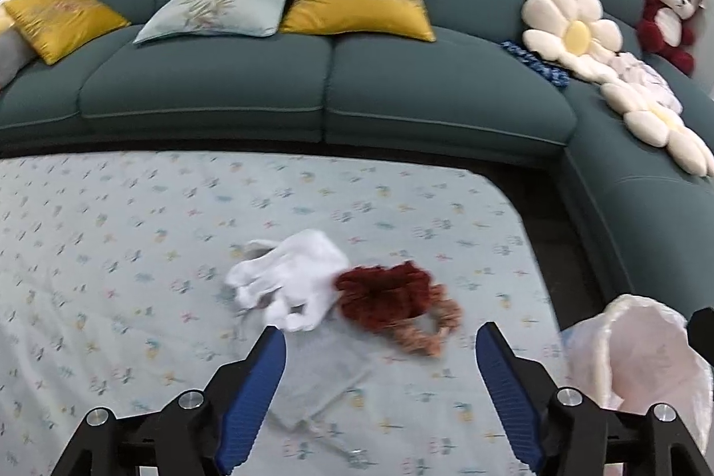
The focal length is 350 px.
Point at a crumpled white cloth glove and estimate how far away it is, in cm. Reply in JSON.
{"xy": [292, 279], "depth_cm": 31.6}
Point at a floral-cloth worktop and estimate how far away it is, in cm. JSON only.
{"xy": [92, 265], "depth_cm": 29.7}
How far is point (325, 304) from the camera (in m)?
0.319
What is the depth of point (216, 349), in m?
0.280
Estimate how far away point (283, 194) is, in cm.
40.9
